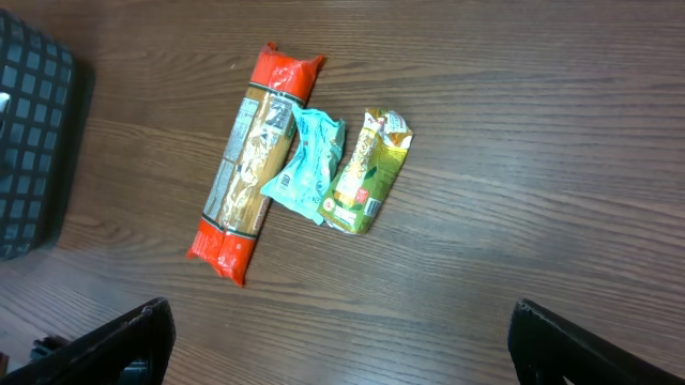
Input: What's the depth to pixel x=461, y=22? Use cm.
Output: ~39.7 centimeters
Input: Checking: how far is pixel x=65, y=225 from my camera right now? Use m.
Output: ~0.579 meters
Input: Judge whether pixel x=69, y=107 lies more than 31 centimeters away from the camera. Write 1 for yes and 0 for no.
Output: 1
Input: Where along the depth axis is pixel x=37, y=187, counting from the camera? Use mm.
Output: ~534 millimeters
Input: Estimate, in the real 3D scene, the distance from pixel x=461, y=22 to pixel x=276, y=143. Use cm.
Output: ~25.9 centimeters
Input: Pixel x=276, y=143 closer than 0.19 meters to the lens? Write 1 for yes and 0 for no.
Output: 0
